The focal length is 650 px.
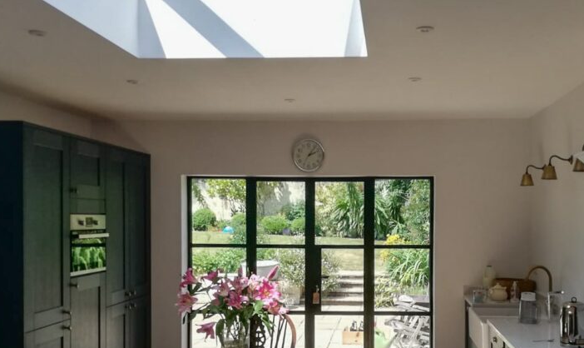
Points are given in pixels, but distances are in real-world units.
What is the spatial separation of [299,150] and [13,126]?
297cm

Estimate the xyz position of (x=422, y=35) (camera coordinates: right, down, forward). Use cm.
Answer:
(65, -69, 333)

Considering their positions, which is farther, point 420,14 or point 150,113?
point 150,113

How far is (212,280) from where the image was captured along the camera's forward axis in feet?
12.1

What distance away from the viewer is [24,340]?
3.94 metres

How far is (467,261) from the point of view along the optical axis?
622 cm

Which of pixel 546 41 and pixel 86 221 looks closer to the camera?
pixel 546 41

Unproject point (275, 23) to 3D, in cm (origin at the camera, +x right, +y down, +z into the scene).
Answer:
(-9, -86, 378)

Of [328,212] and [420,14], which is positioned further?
[328,212]

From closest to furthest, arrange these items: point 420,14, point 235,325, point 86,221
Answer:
point 420,14 → point 235,325 → point 86,221

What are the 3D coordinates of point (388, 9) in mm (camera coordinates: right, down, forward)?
(420, -719, 2912)

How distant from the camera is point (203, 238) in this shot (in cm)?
656

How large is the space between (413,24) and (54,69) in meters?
2.26

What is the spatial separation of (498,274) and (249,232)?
243cm

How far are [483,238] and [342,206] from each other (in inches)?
54.2

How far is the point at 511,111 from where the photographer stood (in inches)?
230

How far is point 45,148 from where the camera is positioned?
4268 millimetres

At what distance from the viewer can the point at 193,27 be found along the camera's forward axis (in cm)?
382

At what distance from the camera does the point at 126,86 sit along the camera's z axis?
4639 mm

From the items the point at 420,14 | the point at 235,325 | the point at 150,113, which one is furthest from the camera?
the point at 150,113

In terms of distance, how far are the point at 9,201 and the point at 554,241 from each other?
13.5 feet

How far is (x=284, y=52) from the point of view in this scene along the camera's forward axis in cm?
383

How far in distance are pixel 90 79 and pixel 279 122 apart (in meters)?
2.33
